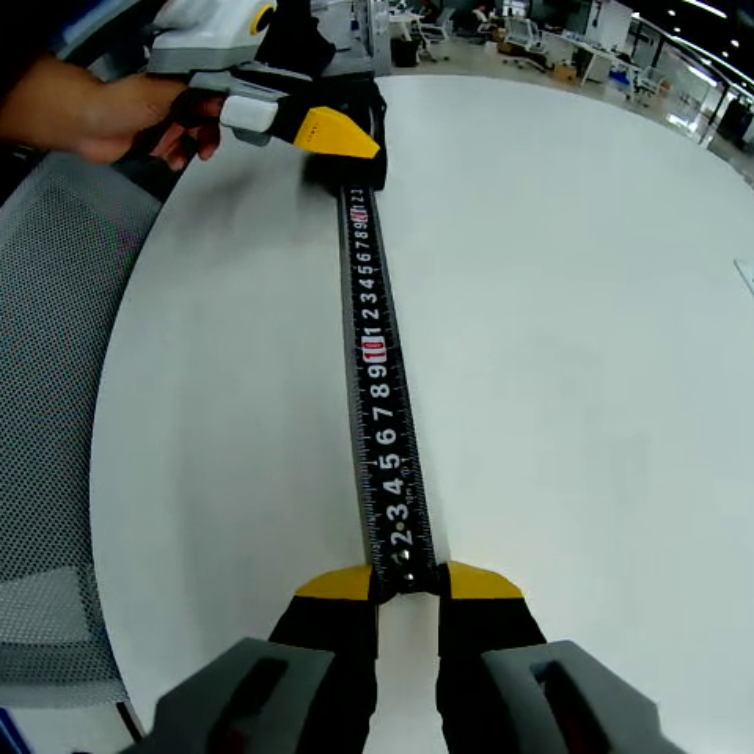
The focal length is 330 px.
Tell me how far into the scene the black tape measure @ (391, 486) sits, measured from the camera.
About 11.5 cm.

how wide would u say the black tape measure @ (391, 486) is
About 2.2 cm.

